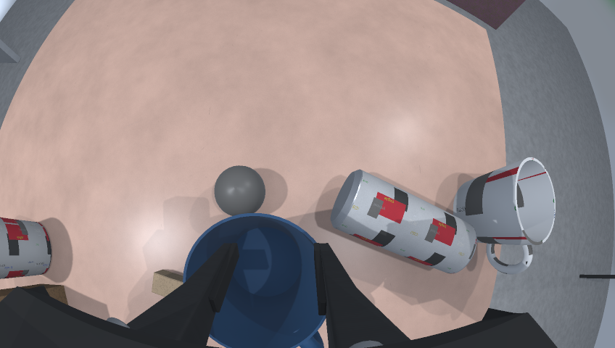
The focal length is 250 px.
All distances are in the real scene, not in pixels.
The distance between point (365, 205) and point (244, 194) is 9.0 cm.
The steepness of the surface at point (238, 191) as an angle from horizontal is 10°.
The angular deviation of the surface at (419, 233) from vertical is 73°.
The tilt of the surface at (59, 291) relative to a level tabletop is 90°.
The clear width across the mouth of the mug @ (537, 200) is 7.5 cm.
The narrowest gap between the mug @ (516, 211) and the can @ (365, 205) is 0.7 cm.
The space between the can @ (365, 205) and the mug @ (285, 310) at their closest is 2.8 cm.
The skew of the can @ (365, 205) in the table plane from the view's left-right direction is 24°.
